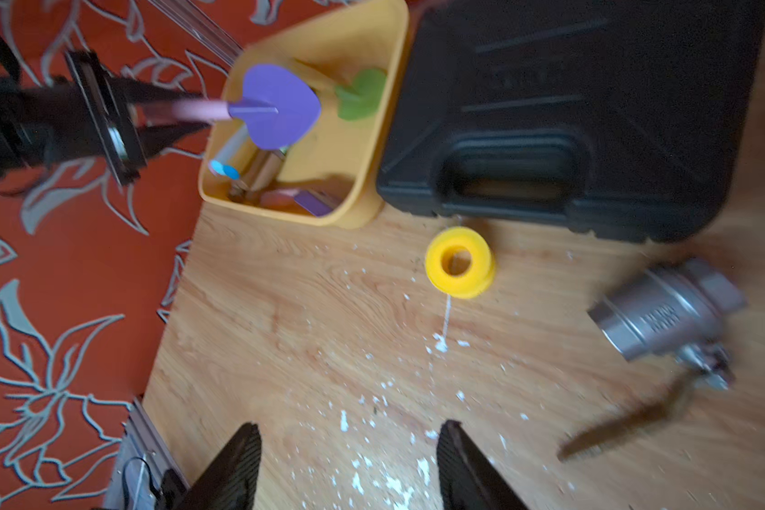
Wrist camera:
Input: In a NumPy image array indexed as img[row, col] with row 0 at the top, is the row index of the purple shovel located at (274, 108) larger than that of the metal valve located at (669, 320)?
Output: No
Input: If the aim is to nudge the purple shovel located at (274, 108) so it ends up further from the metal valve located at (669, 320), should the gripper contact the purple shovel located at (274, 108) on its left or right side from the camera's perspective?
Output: Right
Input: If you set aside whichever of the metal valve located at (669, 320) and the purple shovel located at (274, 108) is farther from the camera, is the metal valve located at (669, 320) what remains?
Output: Yes
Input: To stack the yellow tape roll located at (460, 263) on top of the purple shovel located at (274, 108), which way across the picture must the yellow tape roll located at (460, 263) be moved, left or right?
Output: Left
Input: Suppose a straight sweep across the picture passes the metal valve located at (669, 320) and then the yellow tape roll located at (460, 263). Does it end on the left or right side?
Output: Left
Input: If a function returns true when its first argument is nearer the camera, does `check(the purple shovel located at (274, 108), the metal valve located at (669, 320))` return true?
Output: No
